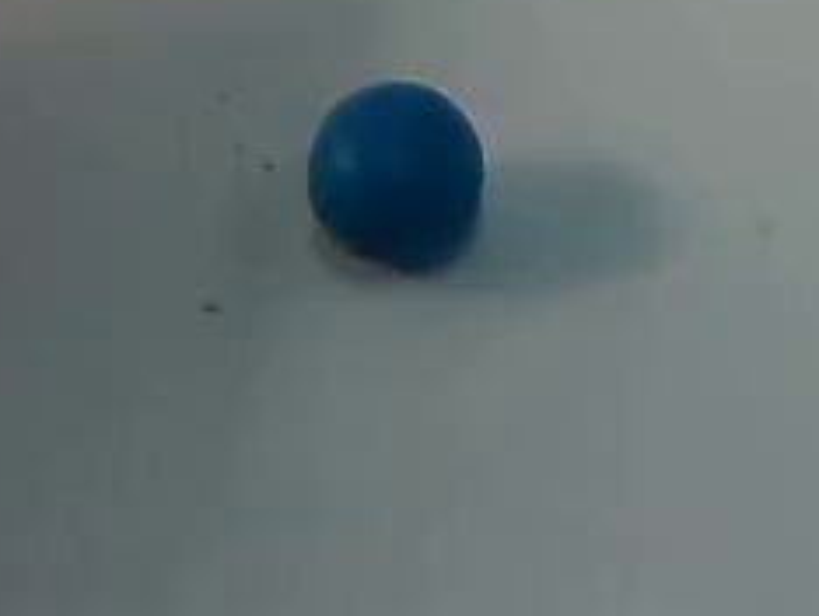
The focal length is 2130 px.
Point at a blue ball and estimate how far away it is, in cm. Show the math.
Location: (397, 162)
Endpoints: (395, 82), (395, 267)
Apparent size = 267 - 82 = 185 px
True size ≈ 4.3 cm
Depth = focal length · true size / apparent size = 2130 · 4.3 / 185 = 49.5 cm
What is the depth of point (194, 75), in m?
0.564
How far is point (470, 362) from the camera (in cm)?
48.8
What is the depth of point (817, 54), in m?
0.545
